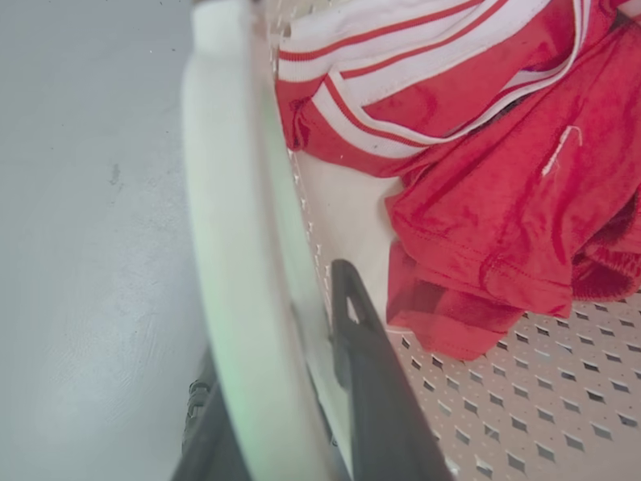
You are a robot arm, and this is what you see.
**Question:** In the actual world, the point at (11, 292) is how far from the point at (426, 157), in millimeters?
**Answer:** 413

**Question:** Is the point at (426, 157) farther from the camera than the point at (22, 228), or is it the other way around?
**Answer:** point at (22, 228)

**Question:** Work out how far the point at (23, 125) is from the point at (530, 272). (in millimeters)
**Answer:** 454

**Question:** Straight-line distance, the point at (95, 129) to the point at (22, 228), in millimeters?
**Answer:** 124

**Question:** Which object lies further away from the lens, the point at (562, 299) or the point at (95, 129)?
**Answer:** point at (95, 129)

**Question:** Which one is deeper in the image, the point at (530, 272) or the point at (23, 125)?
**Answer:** point at (23, 125)

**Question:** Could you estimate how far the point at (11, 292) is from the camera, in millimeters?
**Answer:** 387

